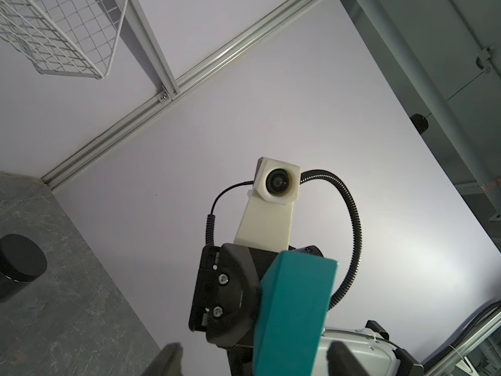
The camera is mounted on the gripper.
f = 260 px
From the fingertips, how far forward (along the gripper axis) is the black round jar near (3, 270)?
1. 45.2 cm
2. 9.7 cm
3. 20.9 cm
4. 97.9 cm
3. 20.9 cm
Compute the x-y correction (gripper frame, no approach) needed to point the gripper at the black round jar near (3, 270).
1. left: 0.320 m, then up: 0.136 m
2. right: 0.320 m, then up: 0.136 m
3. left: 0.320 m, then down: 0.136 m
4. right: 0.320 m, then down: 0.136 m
3. left: 0.320 m, then down: 0.136 m
